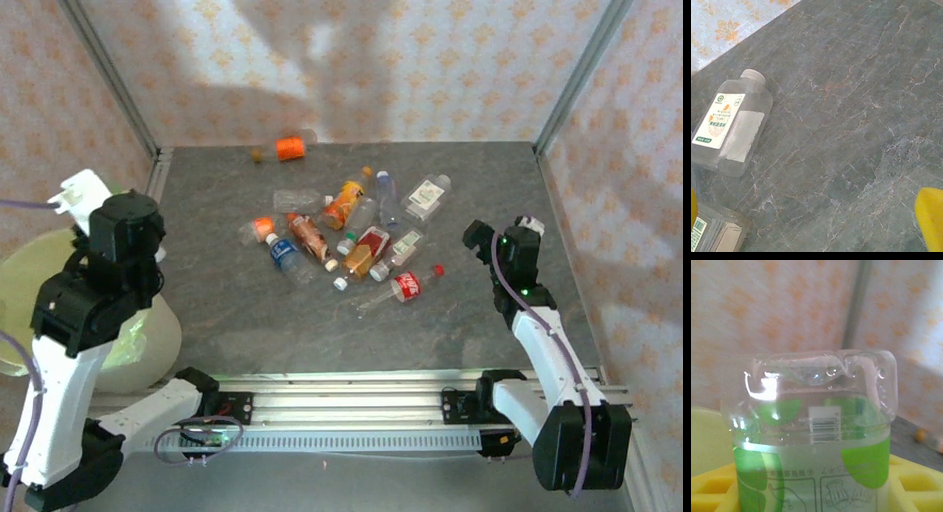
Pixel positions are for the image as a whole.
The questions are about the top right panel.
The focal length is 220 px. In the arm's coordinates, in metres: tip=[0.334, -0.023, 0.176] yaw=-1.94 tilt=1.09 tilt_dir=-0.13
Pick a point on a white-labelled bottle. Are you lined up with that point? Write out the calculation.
White-labelled bottle: at (730, 125)
Going straight down, the gripper lands at: (875, 232)
Gap right in the image: about -0.157 m
Gap up in the image: about 0.130 m
Image right, in the arm's axes = (cos(yaw), sin(yaw)) = (cos(-1.94), sin(-1.94)) = (-0.361, -0.933)
Image up, in the arm's axes = (-sin(yaw), cos(yaw)) = (0.933, -0.361)
Move = gap right * image right + gap up * image up = -0.157 * (-0.361, -0.933) + 0.130 * (0.933, -0.361) = (0.178, 0.100) m
Goal = tip + move = (0.334, -0.023) + (0.178, 0.100) = (0.512, 0.077) m
Distance to move = sqrt(0.178^2 + 0.100^2) = 0.204 m
Lined up (within 0.02 m)? 0.204 >= 0.02, so no
